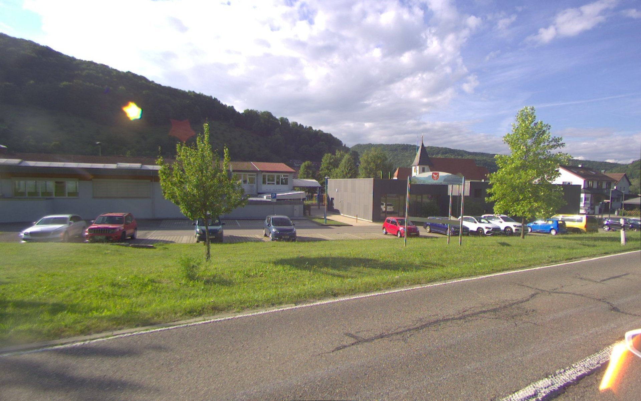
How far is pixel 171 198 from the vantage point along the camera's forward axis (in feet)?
35.6

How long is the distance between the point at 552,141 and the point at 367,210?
72.6 ft

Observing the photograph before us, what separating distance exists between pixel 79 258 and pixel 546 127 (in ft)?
80.3

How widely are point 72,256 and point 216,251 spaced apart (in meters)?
5.58

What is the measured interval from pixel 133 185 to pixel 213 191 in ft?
84.7

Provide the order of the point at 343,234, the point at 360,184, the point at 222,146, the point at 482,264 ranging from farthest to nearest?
the point at 360,184 → the point at 343,234 → the point at 222,146 → the point at 482,264

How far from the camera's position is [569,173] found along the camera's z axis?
7186 centimetres

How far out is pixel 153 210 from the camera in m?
33.2

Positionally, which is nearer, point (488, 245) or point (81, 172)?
point (488, 245)

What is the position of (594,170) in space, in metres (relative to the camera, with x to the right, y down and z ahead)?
(65.79, -7.60, 79.57)

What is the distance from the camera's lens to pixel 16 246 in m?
12.8

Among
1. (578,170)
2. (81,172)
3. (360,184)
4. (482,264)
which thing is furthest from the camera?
(578,170)

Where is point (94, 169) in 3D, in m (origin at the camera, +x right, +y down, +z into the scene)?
(-21.18, -2.97, 30.43)

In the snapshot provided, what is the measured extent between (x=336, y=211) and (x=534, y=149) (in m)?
31.0

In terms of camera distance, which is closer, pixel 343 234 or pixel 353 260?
pixel 353 260

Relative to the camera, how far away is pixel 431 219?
52.7ft

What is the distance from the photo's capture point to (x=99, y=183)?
103 ft

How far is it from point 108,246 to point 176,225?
1345cm

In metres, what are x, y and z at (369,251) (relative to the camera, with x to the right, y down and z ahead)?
(1.66, 1.67, 11.81)

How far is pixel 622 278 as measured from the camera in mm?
6837

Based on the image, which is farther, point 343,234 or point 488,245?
point 343,234

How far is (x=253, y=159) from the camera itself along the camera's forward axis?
61640 millimetres

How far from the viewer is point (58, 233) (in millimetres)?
18014
